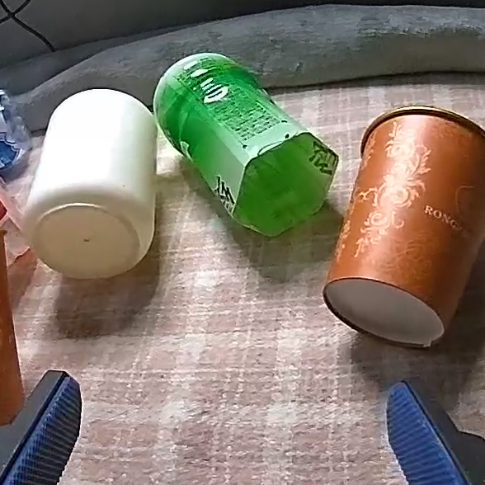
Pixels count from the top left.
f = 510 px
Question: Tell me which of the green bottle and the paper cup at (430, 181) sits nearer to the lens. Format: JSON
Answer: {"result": "paper cup"}

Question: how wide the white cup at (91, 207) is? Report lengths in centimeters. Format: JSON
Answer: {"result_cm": 6.4}

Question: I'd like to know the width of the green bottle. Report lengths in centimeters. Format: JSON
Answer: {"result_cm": 5.3}

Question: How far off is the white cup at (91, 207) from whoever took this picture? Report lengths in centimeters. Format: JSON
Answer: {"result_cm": 23.9}

